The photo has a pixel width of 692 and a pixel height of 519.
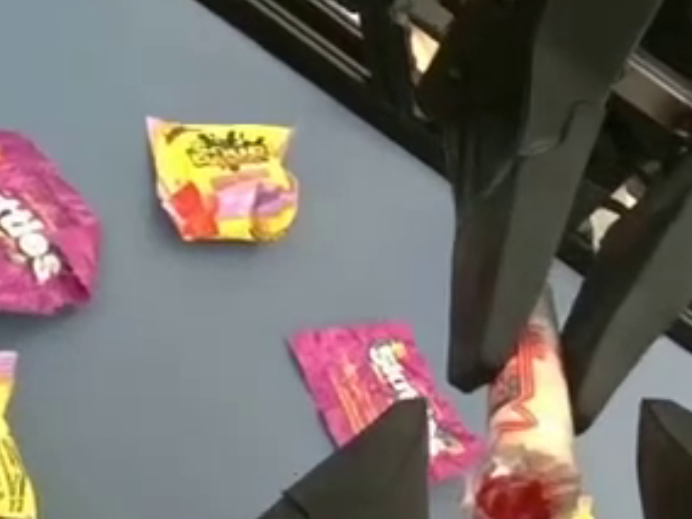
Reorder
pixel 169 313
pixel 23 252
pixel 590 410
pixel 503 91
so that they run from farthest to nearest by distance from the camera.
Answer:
pixel 169 313 > pixel 23 252 > pixel 503 91 > pixel 590 410

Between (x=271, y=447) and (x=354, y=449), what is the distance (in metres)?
0.223

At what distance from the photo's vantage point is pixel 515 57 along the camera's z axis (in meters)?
0.144

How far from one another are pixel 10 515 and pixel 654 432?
0.189 meters

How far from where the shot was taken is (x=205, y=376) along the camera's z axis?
12.08 inches

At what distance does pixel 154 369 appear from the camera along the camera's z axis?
11.67 inches

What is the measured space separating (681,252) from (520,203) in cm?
3.1

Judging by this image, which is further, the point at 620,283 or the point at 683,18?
the point at 683,18

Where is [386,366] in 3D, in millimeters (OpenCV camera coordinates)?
(19, 49, 359)

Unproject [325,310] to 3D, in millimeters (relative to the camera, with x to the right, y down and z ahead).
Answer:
(-8, 24, 366)

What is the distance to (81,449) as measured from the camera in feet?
0.860

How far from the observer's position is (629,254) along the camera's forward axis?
135 millimetres

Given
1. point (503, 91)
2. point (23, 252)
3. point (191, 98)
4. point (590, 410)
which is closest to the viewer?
point (590, 410)

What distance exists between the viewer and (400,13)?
0.625ft

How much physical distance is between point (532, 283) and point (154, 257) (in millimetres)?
233

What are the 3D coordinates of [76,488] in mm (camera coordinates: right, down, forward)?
(-81, 71, 253)

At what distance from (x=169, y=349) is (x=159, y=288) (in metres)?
0.028

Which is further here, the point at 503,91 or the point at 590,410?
the point at 503,91

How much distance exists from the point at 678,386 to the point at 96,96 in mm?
396

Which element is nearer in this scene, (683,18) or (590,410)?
(590,410)

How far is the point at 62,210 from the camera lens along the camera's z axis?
31.3 centimetres

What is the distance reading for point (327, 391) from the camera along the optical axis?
1.094 feet

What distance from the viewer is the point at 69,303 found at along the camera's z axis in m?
0.290
